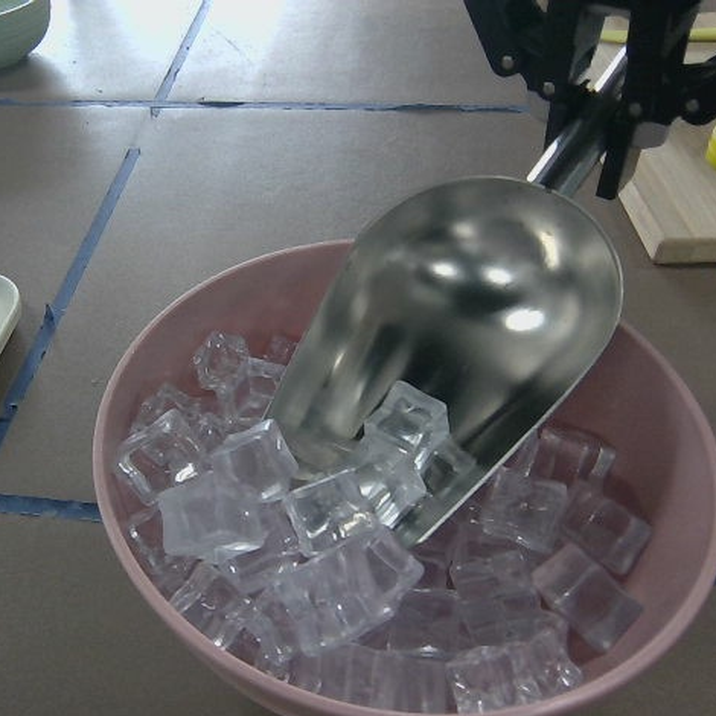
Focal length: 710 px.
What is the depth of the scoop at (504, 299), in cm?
25.7
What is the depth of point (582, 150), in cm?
28.4
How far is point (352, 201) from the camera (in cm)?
48.9
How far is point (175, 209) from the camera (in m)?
0.493
